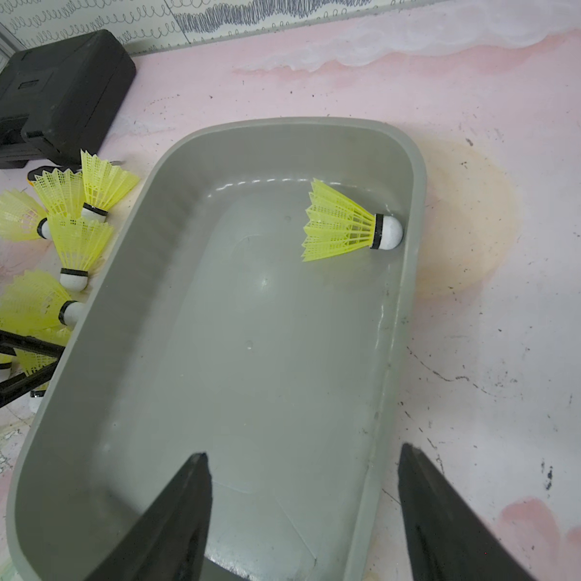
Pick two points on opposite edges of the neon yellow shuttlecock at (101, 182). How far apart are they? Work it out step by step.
Physical size: about 6.9 cm
Edges: (85, 217), (111, 163)
Size in pixels = sqrt((111 - 85)^2 + (217 - 163)^2) = 60 px
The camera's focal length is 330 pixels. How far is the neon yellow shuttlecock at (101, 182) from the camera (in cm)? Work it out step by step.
Depth = focal length * physical size / size in pixels = 330 * 6.9 / 60 = 38.0 cm
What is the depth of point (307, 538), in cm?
21.7
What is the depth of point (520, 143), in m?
0.274
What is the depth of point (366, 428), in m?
0.229
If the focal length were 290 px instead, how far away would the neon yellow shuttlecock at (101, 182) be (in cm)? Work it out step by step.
Depth = focal length * physical size / size in pixels = 290 * 6.9 / 60 = 33.4 cm
